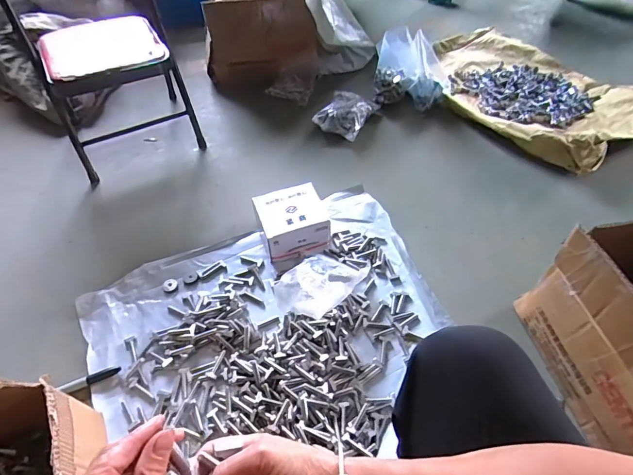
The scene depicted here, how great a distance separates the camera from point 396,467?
28.0 cm

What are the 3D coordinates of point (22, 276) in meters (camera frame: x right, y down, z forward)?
(-0.665, 0.087, 0.878)

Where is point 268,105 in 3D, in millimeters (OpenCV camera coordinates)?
(-159, -433, 1276)

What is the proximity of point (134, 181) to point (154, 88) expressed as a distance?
45.0 cm

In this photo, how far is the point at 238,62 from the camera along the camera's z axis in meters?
1.303

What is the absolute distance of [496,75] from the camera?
1.313 m

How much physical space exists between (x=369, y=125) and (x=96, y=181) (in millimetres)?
802

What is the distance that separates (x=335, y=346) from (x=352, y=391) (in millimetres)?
86

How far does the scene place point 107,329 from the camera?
78.3 centimetres

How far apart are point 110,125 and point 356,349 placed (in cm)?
107.3

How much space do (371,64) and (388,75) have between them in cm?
23.6

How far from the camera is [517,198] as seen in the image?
98.8cm

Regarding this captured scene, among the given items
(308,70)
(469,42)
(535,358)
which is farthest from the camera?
(469,42)

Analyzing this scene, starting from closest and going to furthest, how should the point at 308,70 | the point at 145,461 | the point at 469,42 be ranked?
1. the point at 145,461
2. the point at 308,70
3. the point at 469,42

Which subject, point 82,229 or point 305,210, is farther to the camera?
point 82,229

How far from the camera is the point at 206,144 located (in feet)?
3.773

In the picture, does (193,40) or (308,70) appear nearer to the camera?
(308,70)

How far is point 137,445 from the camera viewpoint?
0.825 ft

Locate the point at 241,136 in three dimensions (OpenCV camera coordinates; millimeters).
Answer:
(-237, -318, 1220)

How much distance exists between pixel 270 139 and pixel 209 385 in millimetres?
787

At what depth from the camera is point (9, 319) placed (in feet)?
2.660

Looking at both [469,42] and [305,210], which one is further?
[469,42]

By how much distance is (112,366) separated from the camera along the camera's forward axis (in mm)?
739
